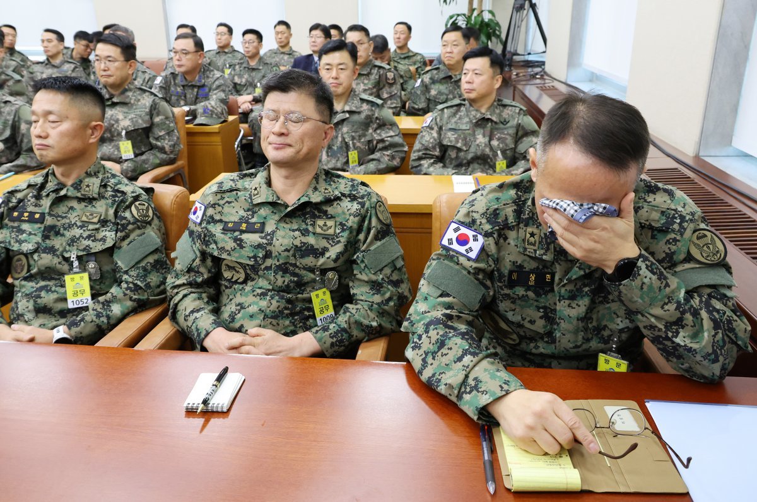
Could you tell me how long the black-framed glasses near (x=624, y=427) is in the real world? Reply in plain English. Around 19.3 centimetres, longest side.
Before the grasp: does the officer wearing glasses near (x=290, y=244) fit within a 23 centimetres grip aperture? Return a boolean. false
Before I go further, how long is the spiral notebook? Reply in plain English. My estimate is 10.5 centimetres.
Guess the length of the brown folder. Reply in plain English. Roughly 26.7 centimetres.
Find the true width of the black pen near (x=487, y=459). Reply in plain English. About 1.0 centimetres.
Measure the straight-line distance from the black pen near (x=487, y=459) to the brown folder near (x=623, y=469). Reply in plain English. 19.2 centimetres
